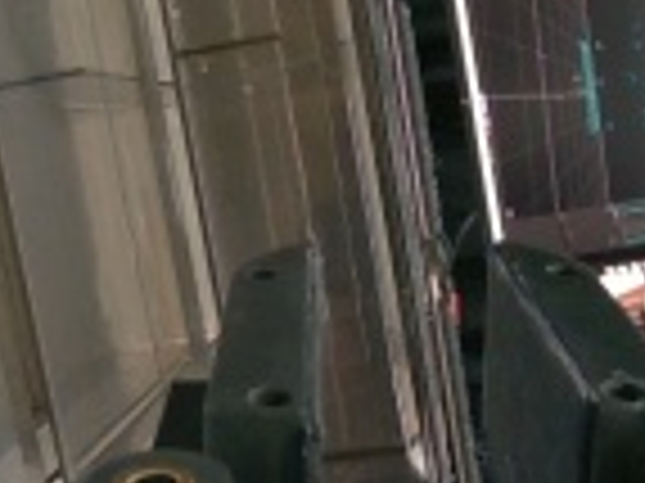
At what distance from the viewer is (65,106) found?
16.6cm

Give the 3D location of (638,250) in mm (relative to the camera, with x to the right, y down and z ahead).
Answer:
(492, 14, 1528)

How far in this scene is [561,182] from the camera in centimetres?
152.9

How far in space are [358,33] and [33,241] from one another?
66 mm

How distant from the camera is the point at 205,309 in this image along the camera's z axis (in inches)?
6.63

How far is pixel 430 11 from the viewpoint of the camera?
152.0 centimetres

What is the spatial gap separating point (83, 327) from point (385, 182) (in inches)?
2.28

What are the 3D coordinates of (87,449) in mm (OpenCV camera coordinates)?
(-41, 37, 173)

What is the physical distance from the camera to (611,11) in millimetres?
1490

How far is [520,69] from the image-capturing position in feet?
4.971

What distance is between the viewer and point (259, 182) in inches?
6.49

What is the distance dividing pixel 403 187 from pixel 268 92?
2.7 cm

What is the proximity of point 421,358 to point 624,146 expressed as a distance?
1429mm

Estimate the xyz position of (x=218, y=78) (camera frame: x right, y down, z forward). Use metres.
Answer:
(-0.017, -0.027, 0.163)

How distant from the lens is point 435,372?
16.7 cm

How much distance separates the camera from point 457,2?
1513mm

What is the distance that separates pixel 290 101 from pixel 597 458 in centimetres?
10.1

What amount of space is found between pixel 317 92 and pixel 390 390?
5.2cm
